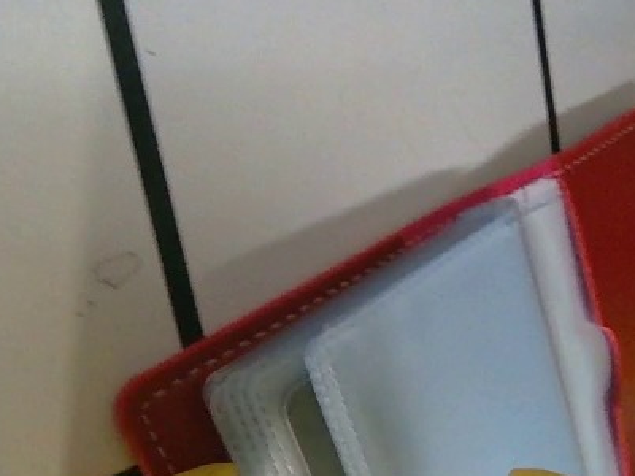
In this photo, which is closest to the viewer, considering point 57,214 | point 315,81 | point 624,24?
point 57,214

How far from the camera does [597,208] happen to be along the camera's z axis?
0.478 feet

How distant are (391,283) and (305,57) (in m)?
0.041

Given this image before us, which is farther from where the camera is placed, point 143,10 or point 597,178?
point 597,178

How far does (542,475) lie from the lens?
8.3cm

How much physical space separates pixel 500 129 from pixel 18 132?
0.096 metres

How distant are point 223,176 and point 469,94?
0.199ft

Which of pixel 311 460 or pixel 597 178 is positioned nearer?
pixel 311 460

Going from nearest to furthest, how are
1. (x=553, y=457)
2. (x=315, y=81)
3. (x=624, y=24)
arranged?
(x=315, y=81) → (x=553, y=457) → (x=624, y=24)

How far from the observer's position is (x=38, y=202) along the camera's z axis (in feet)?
0.278

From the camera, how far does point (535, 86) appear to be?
0.476ft

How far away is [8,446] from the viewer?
0.082 m

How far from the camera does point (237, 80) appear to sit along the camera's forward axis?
0.101 meters

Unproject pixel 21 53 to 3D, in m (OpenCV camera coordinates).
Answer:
(-0.038, -0.024, 0.084)

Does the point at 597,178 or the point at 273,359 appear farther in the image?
the point at 597,178

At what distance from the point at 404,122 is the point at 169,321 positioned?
58mm

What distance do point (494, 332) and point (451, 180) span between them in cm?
3.2

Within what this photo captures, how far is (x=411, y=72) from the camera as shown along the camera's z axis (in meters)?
0.123

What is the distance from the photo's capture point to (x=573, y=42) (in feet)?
0.506

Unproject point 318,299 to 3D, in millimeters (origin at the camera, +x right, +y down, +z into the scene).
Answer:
(0, 11, 109)

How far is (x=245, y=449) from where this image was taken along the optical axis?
9.3cm

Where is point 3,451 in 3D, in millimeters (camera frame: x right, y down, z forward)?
(-40, 27, 81)
